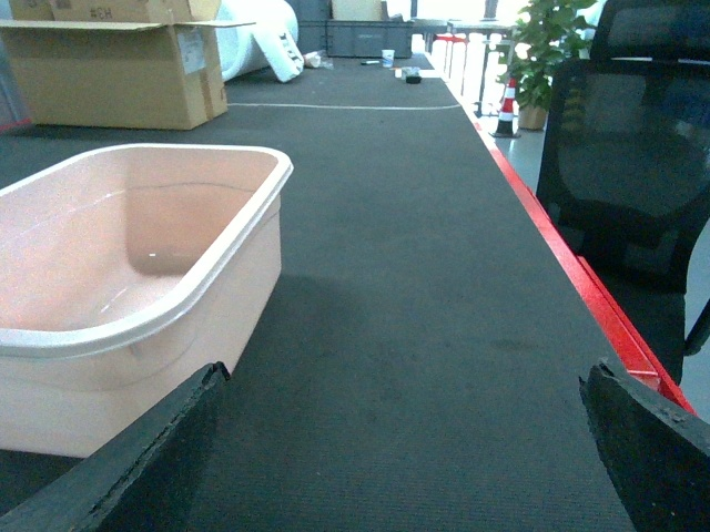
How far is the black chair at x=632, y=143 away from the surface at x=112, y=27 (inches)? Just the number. 50.4
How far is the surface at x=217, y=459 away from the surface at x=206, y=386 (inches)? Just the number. 10.6
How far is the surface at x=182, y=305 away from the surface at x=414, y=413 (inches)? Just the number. 8.2
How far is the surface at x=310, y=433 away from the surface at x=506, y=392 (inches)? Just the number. 6.7
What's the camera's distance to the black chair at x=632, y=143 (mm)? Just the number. 1156
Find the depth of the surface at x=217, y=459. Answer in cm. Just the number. 32.6
